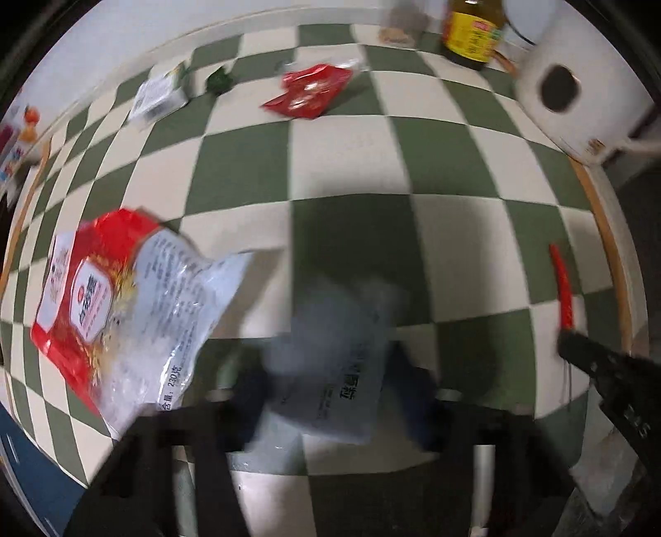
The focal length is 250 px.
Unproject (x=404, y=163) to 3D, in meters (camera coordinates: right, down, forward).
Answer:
(0.053, -0.088, 0.172)

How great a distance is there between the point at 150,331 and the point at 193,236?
7.3cm

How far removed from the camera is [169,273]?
14.6 centimetres

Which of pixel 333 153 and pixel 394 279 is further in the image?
pixel 333 153

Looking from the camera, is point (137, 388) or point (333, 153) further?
point (333, 153)

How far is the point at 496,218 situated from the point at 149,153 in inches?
12.73

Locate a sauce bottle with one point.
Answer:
(470, 32)

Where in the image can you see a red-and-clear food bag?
(111, 314)

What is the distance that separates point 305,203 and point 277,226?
0.079 feet

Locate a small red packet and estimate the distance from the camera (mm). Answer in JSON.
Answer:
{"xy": [310, 89], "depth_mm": 175}

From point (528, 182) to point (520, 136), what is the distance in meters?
0.076

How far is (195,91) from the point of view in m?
0.214

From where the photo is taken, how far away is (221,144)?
7.16 inches

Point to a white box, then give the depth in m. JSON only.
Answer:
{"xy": [158, 97], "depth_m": 0.191}

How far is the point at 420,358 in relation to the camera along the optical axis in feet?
0.440

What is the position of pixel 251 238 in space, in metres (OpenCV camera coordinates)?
(-0.052, -0.027, 0.156)

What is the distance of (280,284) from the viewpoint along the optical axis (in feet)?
0.480

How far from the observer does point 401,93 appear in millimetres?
201

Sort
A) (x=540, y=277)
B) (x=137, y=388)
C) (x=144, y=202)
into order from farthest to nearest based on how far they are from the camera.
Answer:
1. (x=144, y=202)
2. (x=540, y=277)
3. (x=137, y=388)

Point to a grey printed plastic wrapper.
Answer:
[338, 371]

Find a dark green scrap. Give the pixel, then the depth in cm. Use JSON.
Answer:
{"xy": [219, 79], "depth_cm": 20.1}

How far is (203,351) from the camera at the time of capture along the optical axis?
135 millimetres

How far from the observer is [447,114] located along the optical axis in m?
0.193
